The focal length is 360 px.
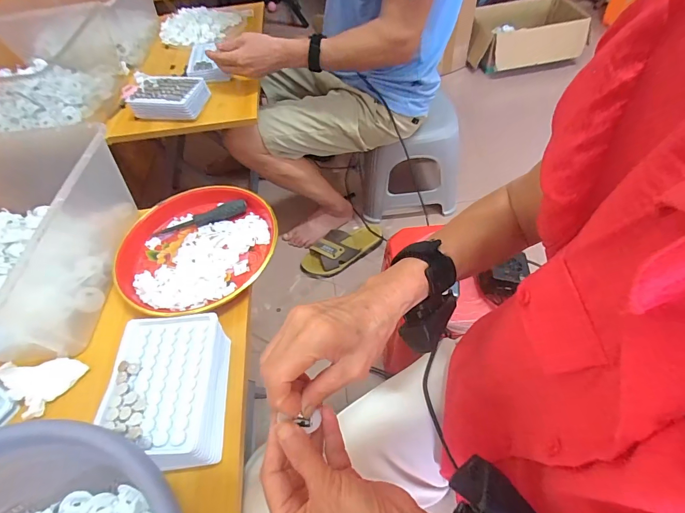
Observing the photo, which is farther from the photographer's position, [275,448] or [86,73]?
[86,73]

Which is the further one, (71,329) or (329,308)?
(71,329)

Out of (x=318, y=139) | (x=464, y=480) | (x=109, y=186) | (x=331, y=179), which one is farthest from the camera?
(x=331, y=179)

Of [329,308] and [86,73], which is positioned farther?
[86,73]

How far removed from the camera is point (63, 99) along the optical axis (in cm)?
73.8

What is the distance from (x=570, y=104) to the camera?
0.720 feet

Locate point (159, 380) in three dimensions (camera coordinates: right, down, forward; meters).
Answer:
(-0.176, 0.119, 0.343)

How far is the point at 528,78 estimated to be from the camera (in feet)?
5.327

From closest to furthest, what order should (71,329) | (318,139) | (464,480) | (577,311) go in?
(577,311), (464,480), (71,329), (318,139)

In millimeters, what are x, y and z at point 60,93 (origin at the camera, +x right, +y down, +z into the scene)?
(-583, -338, 738)

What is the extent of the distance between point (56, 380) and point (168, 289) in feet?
0.494

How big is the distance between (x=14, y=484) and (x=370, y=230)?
96.3 centimetres

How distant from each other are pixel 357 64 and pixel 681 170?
0.683m

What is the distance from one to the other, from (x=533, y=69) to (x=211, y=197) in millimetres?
1698

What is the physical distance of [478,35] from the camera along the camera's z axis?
166.2cm

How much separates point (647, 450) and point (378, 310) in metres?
0.168

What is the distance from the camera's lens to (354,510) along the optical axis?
0.213m

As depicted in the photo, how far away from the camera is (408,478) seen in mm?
365

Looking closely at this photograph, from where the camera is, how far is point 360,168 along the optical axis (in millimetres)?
1372

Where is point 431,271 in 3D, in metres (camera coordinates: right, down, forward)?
(0.078, 0.013, 0.315)

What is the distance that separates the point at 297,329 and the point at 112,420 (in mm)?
209

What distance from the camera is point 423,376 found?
429 mm

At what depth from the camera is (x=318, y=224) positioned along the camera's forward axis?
1137 millimetres
